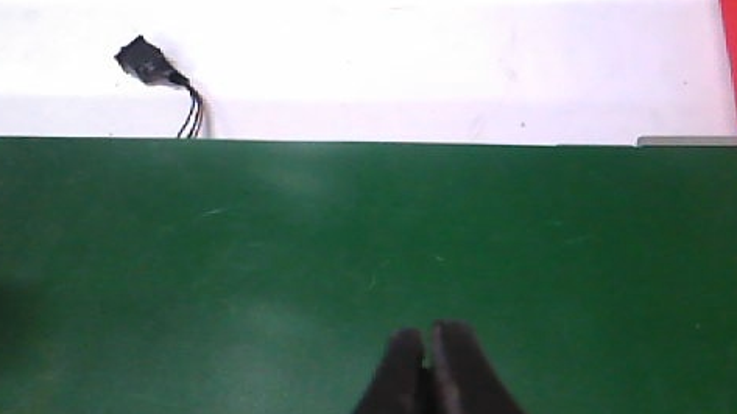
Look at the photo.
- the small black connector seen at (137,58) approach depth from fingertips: 33 cm
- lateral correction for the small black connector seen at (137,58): left
